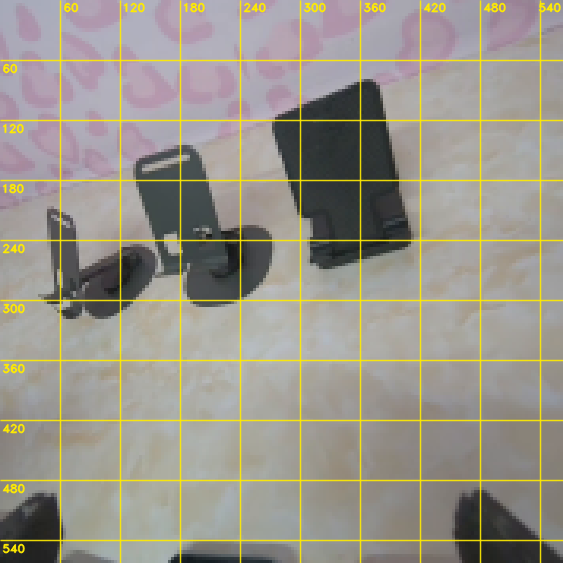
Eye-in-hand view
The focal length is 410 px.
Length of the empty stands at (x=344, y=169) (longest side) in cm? The object referred to as the empty stands at (x=344, y=169) is roughly 10.5 cm long.
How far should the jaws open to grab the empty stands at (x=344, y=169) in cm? The empty stands at (x=344, y=169) is roughly 6.8 cm across.
